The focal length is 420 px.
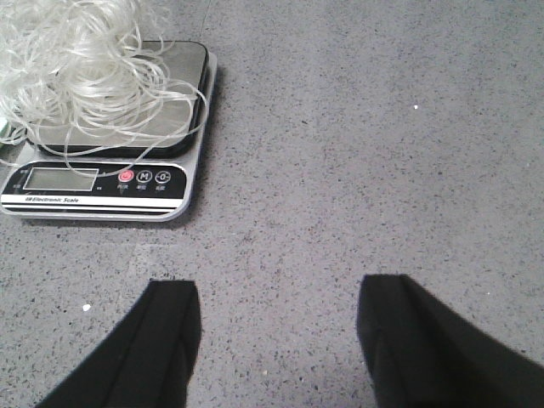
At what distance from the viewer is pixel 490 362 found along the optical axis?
0.07 meters

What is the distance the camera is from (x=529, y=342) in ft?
0.88

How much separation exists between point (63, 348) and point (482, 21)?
52.5 cm

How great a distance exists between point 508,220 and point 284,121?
8.04 inches

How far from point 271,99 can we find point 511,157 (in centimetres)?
22.0

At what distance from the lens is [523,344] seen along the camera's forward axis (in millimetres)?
269

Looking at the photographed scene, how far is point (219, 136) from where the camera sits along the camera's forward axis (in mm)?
384

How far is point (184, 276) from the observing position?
30.2 centimetres

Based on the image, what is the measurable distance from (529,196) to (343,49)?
238 mm

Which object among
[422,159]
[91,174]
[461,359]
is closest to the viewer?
[461,359]

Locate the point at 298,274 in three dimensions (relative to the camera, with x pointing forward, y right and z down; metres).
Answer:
(0.301, 0.021, 0.058)

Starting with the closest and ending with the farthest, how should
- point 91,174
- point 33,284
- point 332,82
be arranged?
point 33,284, point 91,174, point 332,82

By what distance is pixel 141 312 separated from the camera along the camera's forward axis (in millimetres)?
94

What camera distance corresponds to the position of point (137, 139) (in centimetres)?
33.6

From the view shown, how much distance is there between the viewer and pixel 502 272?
299 millimetres

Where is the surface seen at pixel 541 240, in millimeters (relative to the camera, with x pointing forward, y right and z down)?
(313, 202, 34)

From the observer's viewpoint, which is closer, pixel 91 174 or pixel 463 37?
pixel 91 174

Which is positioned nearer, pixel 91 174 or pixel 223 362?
pixel 223 362

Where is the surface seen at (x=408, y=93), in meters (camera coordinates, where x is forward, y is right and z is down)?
(0.414, 0.137, -0.099)

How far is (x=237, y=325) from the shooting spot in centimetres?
28.0

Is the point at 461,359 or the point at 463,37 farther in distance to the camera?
the point at 463,37

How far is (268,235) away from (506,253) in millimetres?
174

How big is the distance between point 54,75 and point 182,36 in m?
0.18
